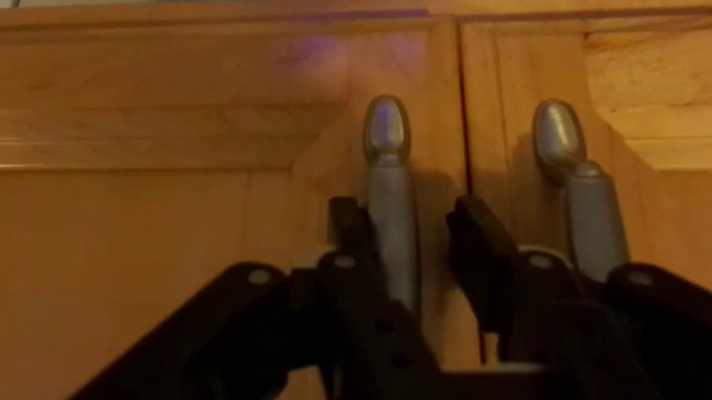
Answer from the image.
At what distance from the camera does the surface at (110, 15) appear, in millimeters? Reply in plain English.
The surface at (110, 15) lies at roughly 217 mm from the camera.
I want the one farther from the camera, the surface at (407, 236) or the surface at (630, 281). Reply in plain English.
As for the surface at (407, 236) and the surface at (630, 281), the farther away is the surface at (407, 236).
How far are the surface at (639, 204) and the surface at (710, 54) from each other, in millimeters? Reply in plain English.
The straight-line distance between the surface at (639, 204) and the surface at (710, 54) is 62 mm.
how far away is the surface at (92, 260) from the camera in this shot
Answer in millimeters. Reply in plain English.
The estimated depth of the surface at (92, 260) from the camera is 197 mm.
